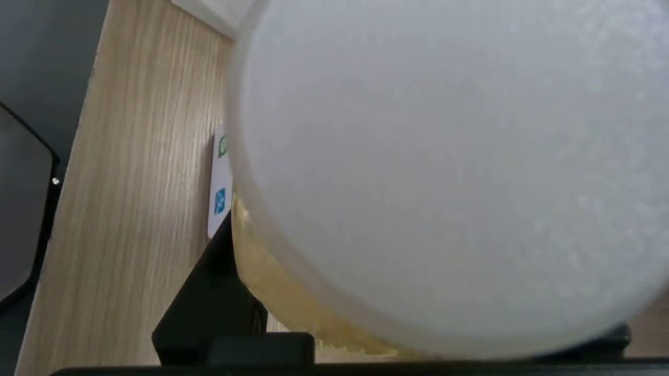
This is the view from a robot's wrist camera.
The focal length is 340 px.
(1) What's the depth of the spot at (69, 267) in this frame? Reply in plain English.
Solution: Depth: 196 mm.
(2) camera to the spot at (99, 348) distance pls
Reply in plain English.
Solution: Close to 193 mm.
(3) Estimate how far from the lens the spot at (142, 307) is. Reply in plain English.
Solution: Estimated at 212 mm.
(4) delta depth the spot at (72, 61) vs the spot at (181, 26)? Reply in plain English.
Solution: It's 595 mm farther away.
